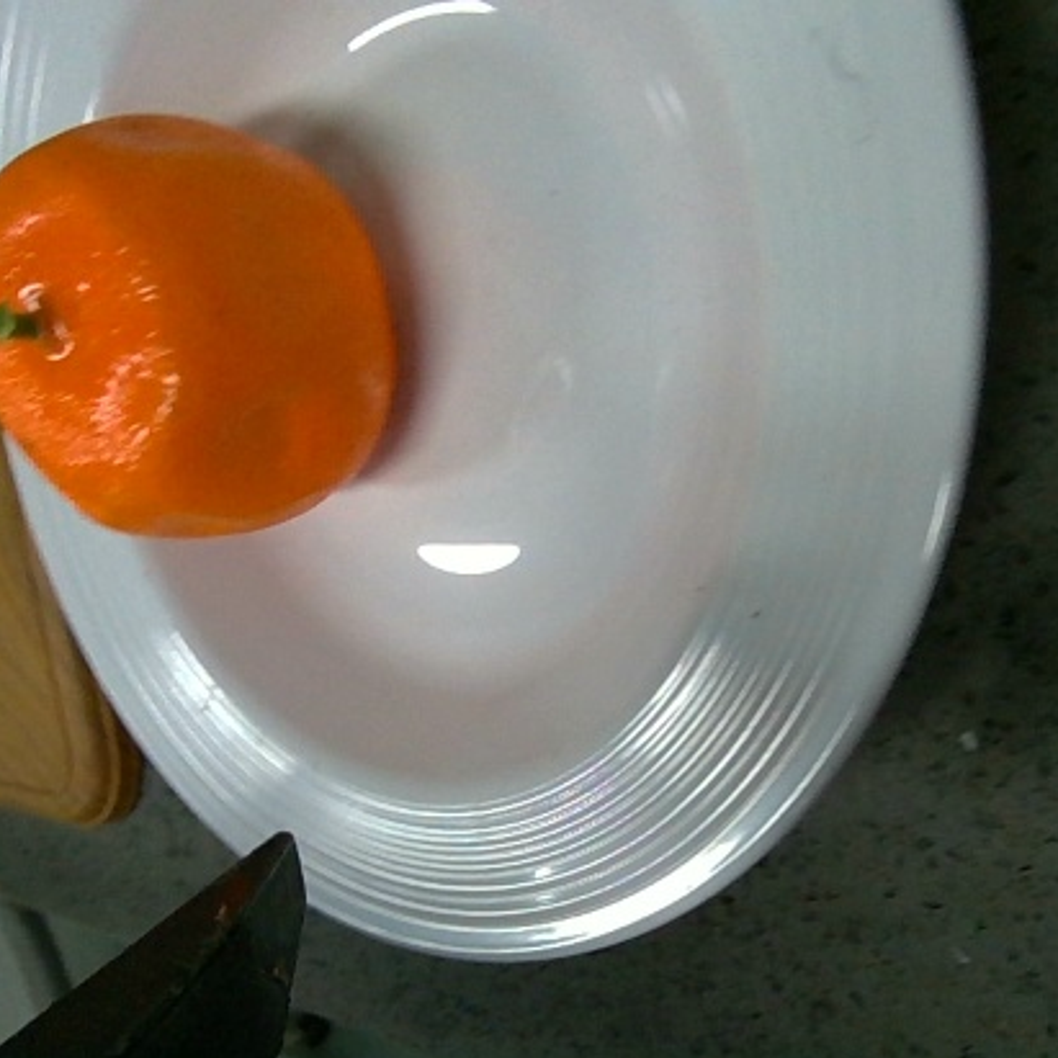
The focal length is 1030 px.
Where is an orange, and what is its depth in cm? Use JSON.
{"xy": [171, 294], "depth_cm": 15.4}
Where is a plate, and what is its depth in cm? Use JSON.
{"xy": [559, 662], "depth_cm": 18.6}
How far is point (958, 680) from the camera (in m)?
0.162
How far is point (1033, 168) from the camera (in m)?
0.138
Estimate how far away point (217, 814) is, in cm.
22.2
